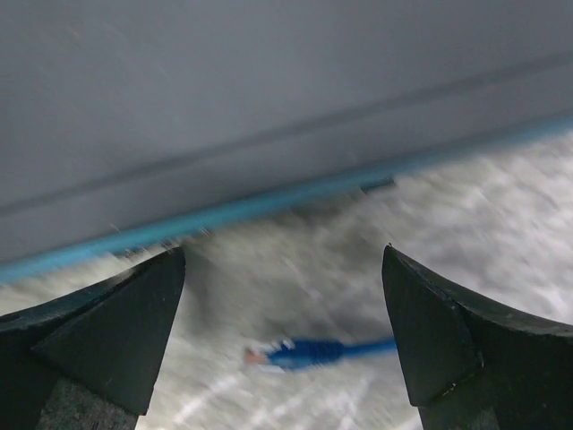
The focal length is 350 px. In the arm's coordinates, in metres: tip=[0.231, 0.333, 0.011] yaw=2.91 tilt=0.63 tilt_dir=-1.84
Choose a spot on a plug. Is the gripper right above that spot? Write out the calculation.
Plug: at (300, 352)
Going straight down, the gripper lands at: (280, 253)
Offset right in the picture ≈ 0.009 m
Offset up in the picture ≈ -0.048 m
Picture right, in the arm's axes = (cos(yaw), sin(yaw)) = (cos(2.91), sin(2.91)) = (-0.973, 0.230)
Picture up, in the arm's axes = (-sin(yaw), cos(yaw)) = (-0.230, -0.973)
Move = offset right × picture right + offset up × picture up = 0.009 × (-0.973, 0.230) + (-0.048) × (-0.230, -0.973) = (0.002, 0.049) m
Target = tip + move = (0.231, 0.333) + (0.002, 0.049) = (0.233, 0.382) m
Distance to move = √(0.002² + 0.049²) = 0.049 m
Lined up (within 0.02 m)? 0.049 ≥ 0.02, so no
